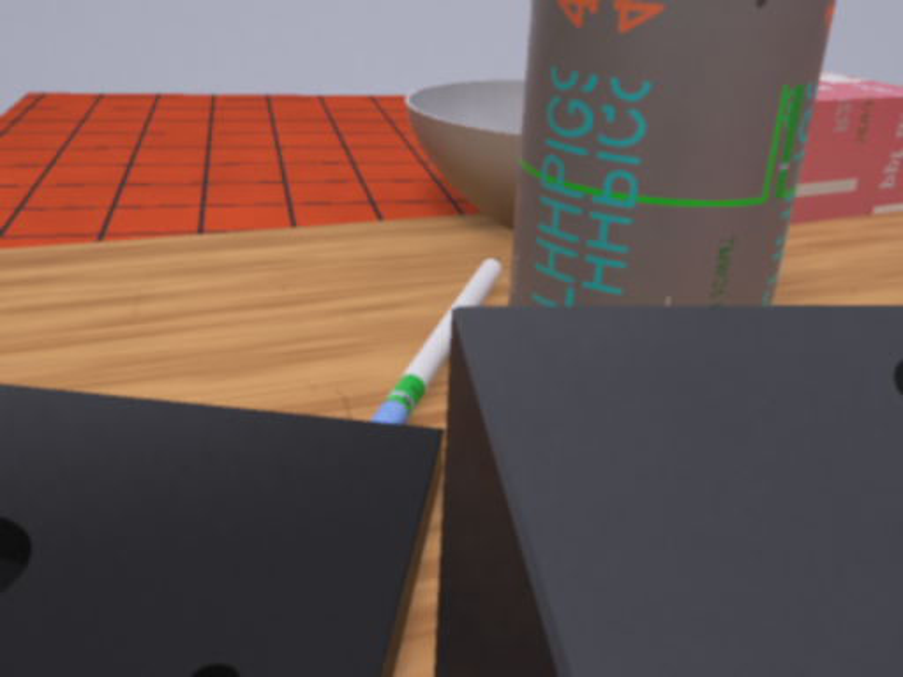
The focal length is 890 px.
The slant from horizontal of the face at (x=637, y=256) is 90 degrees.
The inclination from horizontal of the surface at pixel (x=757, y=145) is 90 degrees.
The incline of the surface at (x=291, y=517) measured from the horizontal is 0 degrees.
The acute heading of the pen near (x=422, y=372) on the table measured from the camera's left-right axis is 75 degrees.
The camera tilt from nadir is 65 degrees.
